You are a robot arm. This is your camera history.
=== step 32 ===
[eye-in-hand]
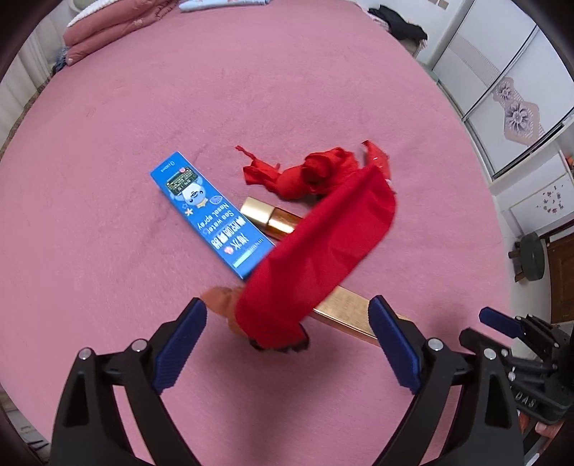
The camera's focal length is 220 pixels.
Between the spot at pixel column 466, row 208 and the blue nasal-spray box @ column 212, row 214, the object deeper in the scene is the spot at pixel column 466, row 208.
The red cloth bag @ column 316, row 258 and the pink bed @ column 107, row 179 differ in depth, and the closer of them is the red cloth bag.
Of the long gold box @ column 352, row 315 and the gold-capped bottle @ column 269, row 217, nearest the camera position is the long gold box.
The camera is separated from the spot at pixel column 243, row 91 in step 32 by 31cm.
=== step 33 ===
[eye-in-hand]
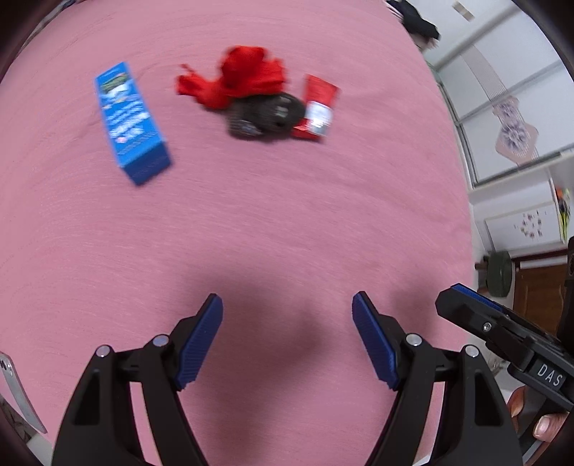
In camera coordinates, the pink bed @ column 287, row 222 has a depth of 21cm.
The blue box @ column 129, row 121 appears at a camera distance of 14cm.
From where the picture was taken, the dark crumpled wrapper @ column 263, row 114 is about 18cm away.
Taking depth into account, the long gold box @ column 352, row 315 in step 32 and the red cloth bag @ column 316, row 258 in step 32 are 7cm apart.
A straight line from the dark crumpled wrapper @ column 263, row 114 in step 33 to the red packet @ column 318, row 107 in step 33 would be 7cm long.
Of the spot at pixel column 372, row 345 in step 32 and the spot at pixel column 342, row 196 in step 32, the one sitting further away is the spot at pixel column 372, row 345 in step 32.
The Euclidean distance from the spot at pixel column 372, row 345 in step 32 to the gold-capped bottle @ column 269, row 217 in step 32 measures 19cm.
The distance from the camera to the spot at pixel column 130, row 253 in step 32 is 22cm.
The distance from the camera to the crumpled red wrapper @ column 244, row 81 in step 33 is 15cm.
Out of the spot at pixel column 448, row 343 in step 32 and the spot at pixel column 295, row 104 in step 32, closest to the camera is the spot at pixel column 448, row 343 in step 32.
